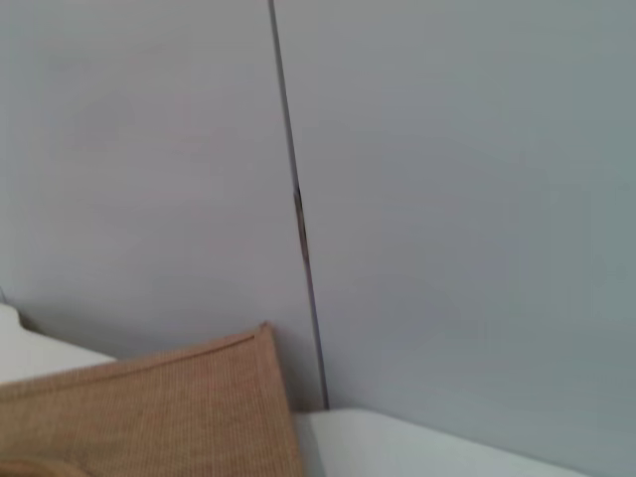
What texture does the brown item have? It has a coarse, woven texture like burlap.
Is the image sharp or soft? Slightly soft and blurry.
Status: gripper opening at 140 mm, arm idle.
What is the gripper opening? The gripper opening is 140 mm.
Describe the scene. A brown, woven-looking fabric item sits at the lower left on a white surface. Behind it is a plain pale grey backdrop divided by a thin, dark, near-vertical seam.
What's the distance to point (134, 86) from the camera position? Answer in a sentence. The estimated depth of point (134, 86) from the camera is 39.9 centimetres.
